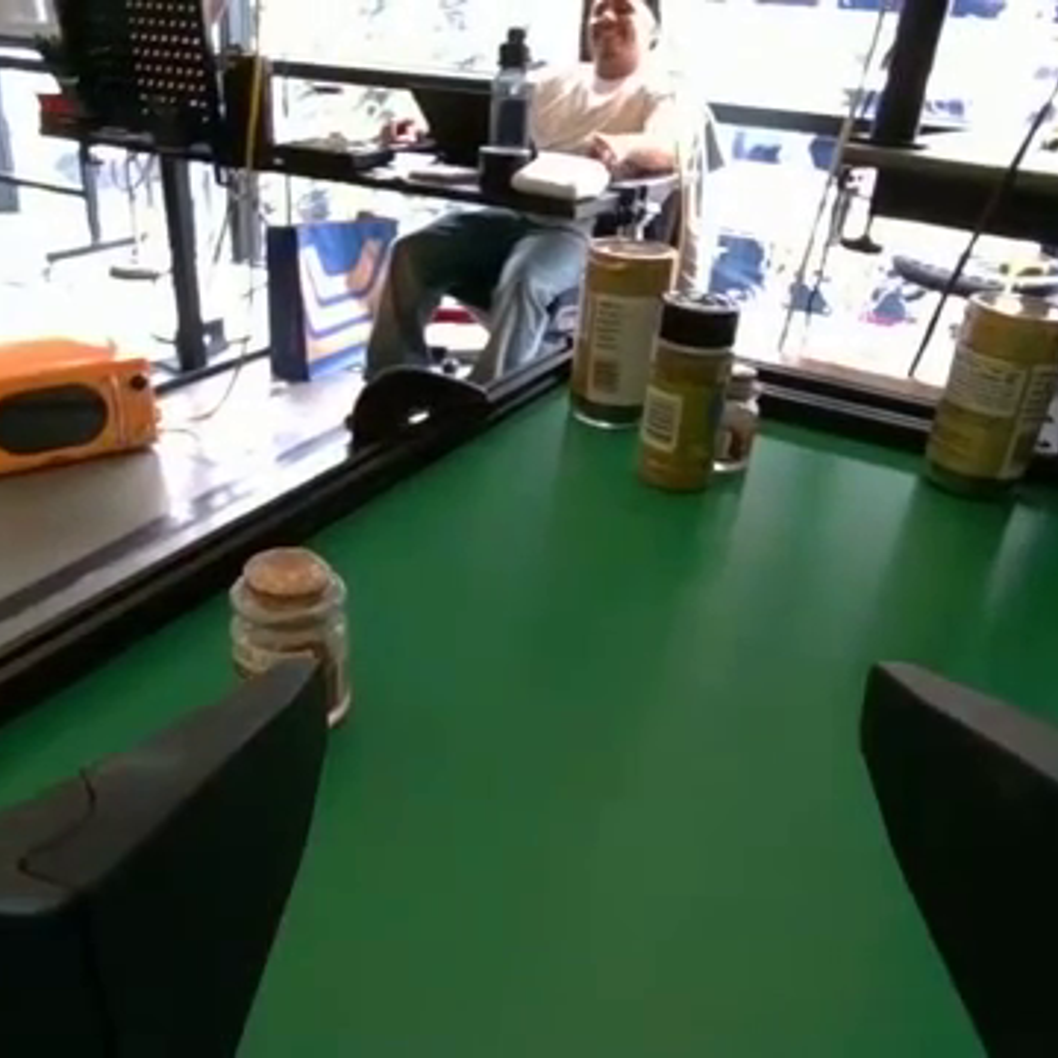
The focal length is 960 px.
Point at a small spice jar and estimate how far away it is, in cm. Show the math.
Location: (289, 589)
Opposite edges: (232, 640), (343, 634)
Apparent size = √((343 − 232)² + (640 − 634)²) = 111 px
Physical size ≈ 3.8 cm
Distance = focal length × physical size / apparent size = 960 × 3.8 / 111 = 32.9 cm
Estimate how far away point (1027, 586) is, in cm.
47.2
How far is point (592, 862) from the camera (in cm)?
30.1
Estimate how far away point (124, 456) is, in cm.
238.7
